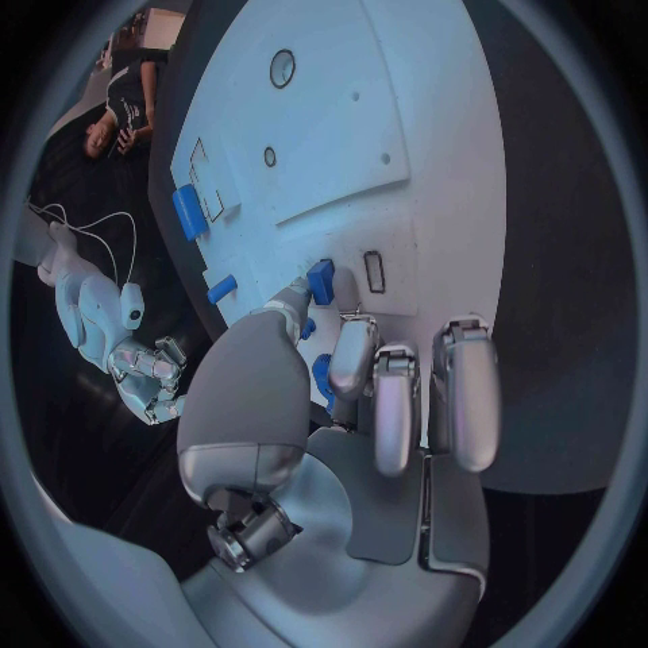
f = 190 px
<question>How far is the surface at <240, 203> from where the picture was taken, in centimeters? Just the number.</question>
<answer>15.9</answer>
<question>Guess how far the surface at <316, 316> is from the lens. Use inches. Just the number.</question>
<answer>7.3</answer>
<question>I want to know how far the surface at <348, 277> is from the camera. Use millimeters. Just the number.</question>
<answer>124</answer>
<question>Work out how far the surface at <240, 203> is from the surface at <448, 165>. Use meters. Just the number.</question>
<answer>0.177</answer>
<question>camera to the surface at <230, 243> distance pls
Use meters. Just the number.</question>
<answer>0.205</answer>
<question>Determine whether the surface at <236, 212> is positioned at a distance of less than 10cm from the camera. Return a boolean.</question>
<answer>false</answer>
